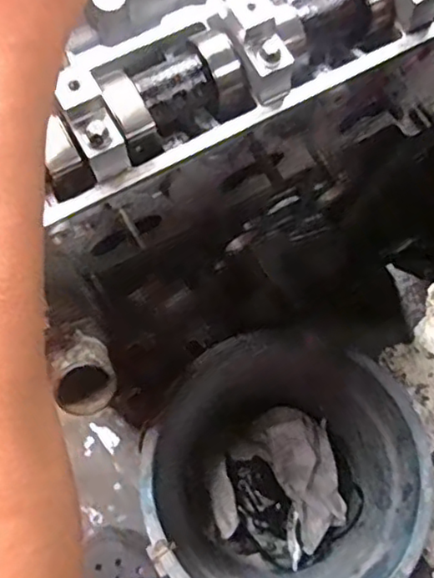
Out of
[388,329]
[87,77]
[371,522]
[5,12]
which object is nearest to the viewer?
[5,12]

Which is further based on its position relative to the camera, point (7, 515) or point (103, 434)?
point (103, 434)

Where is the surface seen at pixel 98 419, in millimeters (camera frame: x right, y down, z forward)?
(-152, 170, 815)

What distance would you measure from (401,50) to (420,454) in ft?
1.238

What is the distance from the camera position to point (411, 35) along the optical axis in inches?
13.34

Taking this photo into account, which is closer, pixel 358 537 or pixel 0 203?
pixel 0 203

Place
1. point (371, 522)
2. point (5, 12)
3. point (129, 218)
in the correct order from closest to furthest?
1. point (5, 12)
2. point (129, 218)
3. point (371, 522)

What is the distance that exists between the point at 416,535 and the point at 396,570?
36 millimetres

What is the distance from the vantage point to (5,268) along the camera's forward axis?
18.1cm

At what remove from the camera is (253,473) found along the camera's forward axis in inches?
29.34

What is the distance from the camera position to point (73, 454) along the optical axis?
2.620ft

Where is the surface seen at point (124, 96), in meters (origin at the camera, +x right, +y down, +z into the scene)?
(-0.044, -0.093, 0.304)

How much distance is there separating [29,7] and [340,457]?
26.70 inches

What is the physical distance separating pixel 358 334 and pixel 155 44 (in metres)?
0.578

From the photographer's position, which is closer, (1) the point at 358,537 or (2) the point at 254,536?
(1) the point at 358,537

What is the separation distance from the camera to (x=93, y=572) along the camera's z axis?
2.298ft

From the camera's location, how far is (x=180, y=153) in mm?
324

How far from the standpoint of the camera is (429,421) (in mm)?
816

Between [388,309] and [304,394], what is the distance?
19.7 centimetres

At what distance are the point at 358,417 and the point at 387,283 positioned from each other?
256 mm

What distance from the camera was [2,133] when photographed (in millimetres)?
176

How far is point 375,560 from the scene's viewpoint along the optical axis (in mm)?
594

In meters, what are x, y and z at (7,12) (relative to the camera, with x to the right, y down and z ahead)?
(-0.055, -0.073, 0.167)
